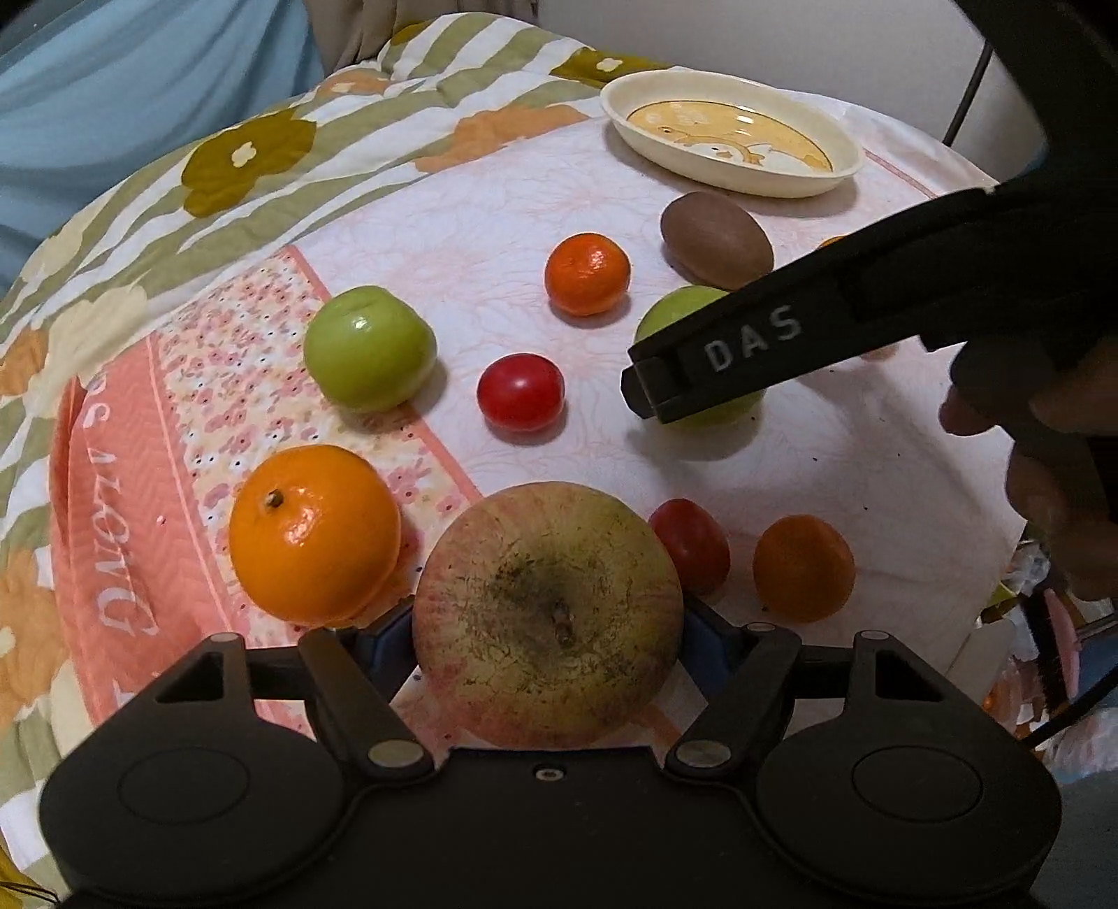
<question>If this image were projected onto a thin translucent screen, which side of the cherry tomato located at (522,386) would the small orange located at (316,519) seem to be on, right or left, to someone standing beside the projector?</question>
<answer>Left.</answer>
<question>Would pushing the small orange located at (316,519) to the left, as seen from the camera, move it toward the cherry tomato located at (522,386)?</question>
<answer>No.</answer>
